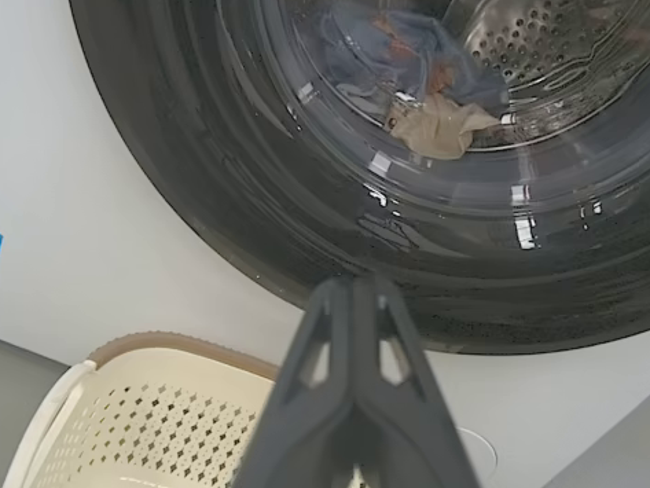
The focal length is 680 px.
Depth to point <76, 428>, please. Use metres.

The z-distance from the camera to point <76, 428> is 0.479 metres.

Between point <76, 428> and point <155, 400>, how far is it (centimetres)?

Straight-line distance, point <155, 400> to point <76, 428>: 6.2 centimetres.

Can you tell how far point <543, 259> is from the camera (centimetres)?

The estimated depth of point <543, 259> from the camera is 41.8 centimetres.

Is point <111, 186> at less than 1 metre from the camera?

yep

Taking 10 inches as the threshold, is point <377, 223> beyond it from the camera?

yep

